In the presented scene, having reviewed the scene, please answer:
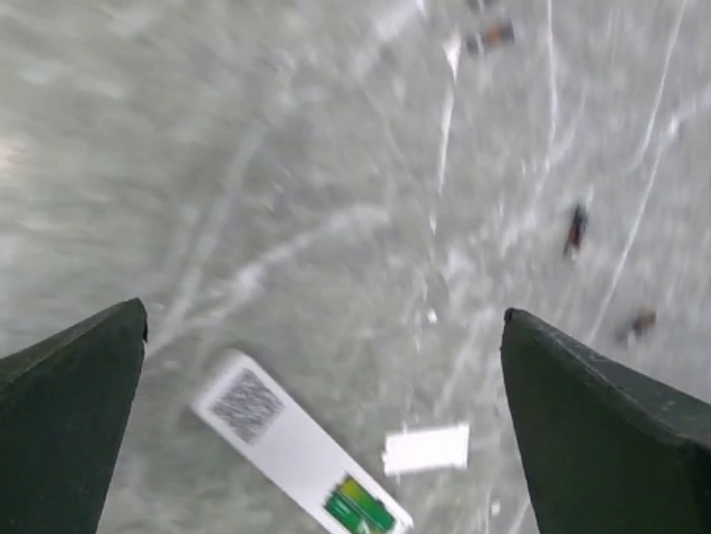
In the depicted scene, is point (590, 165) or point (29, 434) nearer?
point (29, 434)

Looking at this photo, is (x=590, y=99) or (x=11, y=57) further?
(x=590, y=99)

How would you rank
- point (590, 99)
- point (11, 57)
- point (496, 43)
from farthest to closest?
point (590, 99) → point (496, 43) → point (11, 57)

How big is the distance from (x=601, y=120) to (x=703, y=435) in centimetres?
41.2

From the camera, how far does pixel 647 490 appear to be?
3.14 inches

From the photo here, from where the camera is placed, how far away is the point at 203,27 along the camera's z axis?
0.29m

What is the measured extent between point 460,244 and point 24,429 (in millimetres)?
317

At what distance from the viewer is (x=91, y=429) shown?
117mm

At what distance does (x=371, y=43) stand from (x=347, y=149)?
63 mm

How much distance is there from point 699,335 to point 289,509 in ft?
1.28

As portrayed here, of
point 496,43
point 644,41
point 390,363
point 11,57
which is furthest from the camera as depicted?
point 644,41

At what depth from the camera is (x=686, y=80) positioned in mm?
502

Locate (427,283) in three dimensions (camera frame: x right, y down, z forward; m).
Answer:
(0.043, 0.010, 0.373)

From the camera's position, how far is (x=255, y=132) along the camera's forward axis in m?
0.31

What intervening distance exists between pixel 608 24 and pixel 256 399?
0.37 metres

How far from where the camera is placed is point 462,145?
0.38 meters

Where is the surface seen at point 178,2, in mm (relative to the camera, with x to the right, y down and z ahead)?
(-85, -126, 287)

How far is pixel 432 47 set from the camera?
0.37 meters

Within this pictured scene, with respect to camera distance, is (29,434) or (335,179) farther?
(335,179)

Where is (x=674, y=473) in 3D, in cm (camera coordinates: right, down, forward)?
(3.9, 2.5, 7.5)

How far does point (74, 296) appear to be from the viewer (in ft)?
0.89

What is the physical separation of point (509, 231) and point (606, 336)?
128 millimetres

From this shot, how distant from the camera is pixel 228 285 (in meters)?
0.31
